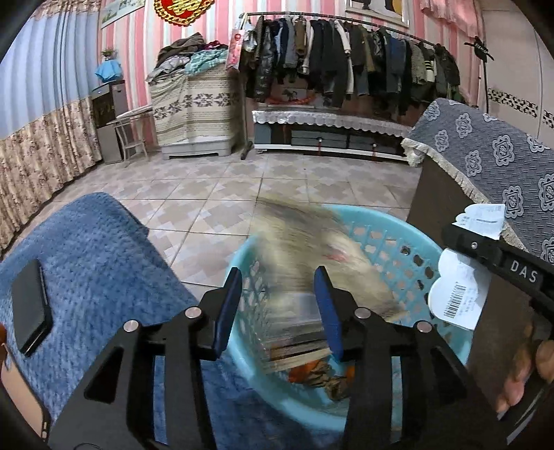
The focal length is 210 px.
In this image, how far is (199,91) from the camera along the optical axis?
1.49 meters

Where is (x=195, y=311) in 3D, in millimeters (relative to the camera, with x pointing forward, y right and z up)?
(74, -32, -36)

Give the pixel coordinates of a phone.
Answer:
(29, 312)

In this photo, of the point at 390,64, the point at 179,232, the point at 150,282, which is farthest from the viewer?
the point at 390,64

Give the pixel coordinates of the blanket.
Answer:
(90, 249)

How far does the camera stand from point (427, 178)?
64.1 centimetres

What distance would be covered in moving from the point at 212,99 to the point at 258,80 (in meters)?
0.43

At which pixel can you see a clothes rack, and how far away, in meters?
(346,52), 1.185 meters

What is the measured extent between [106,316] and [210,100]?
1.84 meters

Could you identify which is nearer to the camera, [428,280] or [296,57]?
[428,280]

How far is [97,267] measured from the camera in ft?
0.57

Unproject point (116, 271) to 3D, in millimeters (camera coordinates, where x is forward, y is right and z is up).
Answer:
(178, -174, -56)

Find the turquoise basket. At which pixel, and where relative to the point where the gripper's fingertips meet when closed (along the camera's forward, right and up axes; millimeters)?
(388, 239), offset (131, 150, 9)

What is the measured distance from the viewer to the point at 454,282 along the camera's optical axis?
12.4cm

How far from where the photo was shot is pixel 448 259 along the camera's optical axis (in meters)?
0.13

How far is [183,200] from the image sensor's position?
1253 mm

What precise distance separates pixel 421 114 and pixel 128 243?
7.830ft

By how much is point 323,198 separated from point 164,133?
5.140 ft

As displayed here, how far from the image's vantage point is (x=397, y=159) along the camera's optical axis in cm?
187.8

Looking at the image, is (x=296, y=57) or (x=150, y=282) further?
(x=296, y=57)

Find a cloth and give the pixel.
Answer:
[485,152]

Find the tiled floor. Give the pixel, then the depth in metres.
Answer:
(215, 194), 1.314 metres

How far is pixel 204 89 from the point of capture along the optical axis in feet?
4.86
